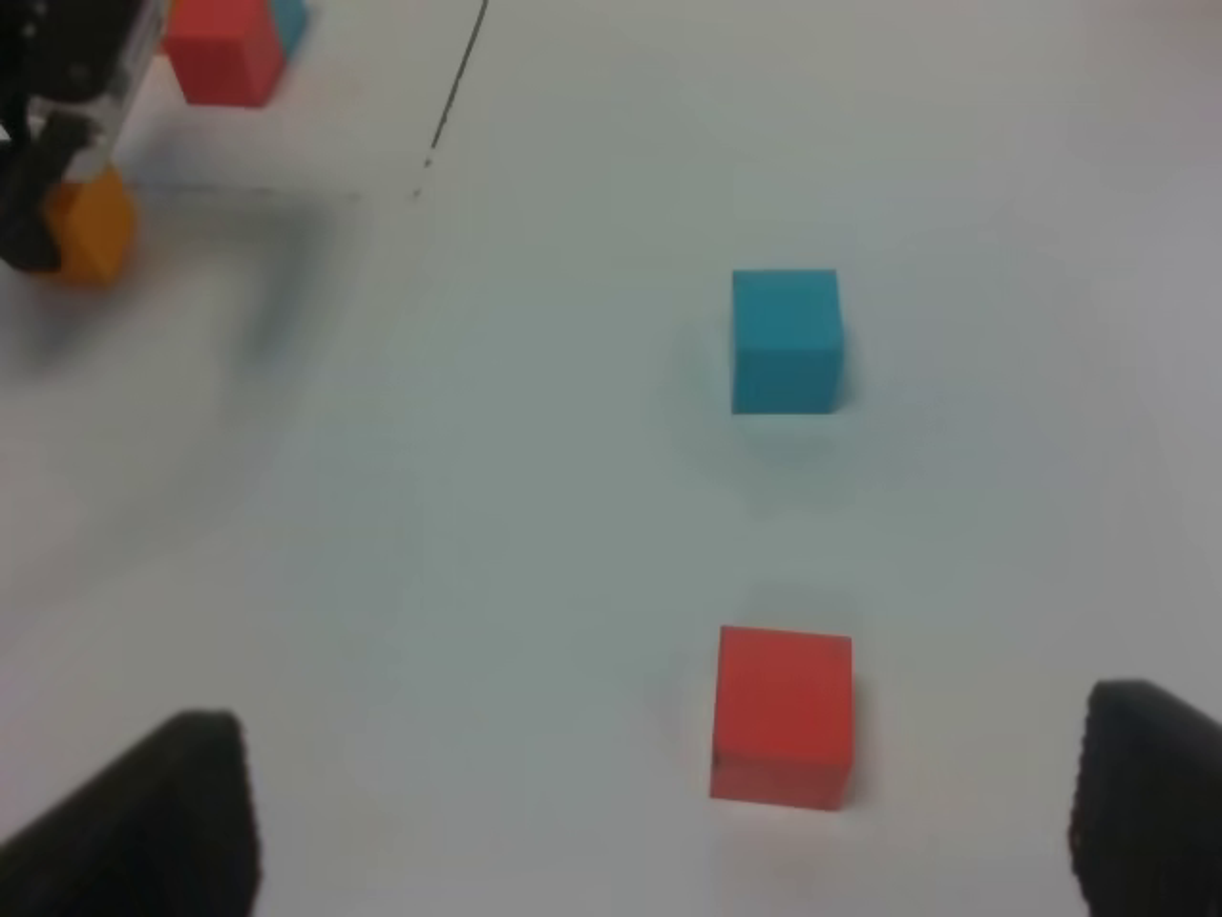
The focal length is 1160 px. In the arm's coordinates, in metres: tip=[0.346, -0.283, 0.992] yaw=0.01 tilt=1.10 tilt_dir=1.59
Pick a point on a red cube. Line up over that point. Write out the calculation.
Red cube: pixel (781, 715)
Where the gripper would land: below the image
Gap right in the image ≈ 0.050 m
Gap up in the image ≈ 0.105 m
Image right, in the arm's axes = (cos(yaw), sin(yaw)) = (cos(0.01), sin(0.01)) = (1.000, 0.010)
Image up, in the arm's axes = (-sin(yaw), cos(yaw)) = (-0.010, 1.000)
Move = gap right × image right + gap up × image up = 0.050 × (1.000, 0.010) + 0.105 × (-0.010, 1.000) = (0.049, 0.105) m
Target = tip + move = (0.346, -0.283) + (0.049, 0.105) = (0.395, -0.178) m
Distance to move = √(0.049² + 0.105²) = 0.116 m
Lined up before the move (within 0.02 m)? 0.116 ≥ 0.02, so no
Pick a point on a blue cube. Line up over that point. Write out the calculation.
Blue cube: pixel (787, 337)
Where the gripper would land: below the image
Gap right in the image ≈ 0.069 m
Gap up in the image ≈ 0.254 m
Image right, in the arm's axes = (cos(yaw), sin(yaw)) = (cos(0.01), sin(0.01)) = (1.000, 0.010)
Image up, in the arm's axes = (-sin(yaw), cos(yaw)) = (-0.010, 1.000)
Move = gap right × image right + gap up × image up = 0.069 × (1.000, 0.010) + 0.254 × (-0.010, 1.000) = (0.066, 0.255) m
Target = tip + move = (0.346, -0.283) + (0.066, 0.255) = (0.412, -0.028) m
Distance to move = √(0.066² + 0.255²) = 0.263 m
Lined up before the move (within 0.02 m)? 0.263 ≥ 0.02, so no
